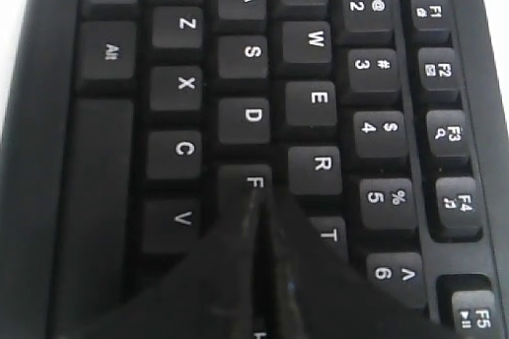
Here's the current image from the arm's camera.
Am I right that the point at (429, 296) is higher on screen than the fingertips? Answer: no
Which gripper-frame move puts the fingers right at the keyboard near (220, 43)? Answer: left by 1.1 cm / up by 4.3 cm / forward by 4.0 cm
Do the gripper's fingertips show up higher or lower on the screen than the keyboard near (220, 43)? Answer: lower
